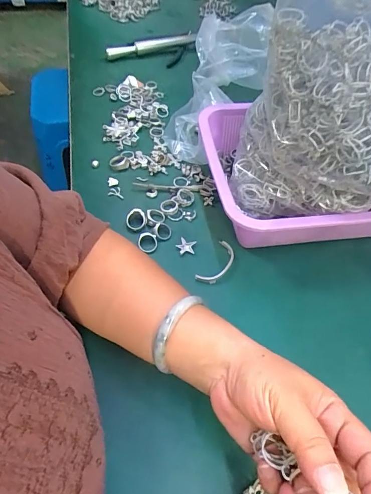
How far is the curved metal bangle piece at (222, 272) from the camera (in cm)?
42.6
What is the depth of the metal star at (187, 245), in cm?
44.0
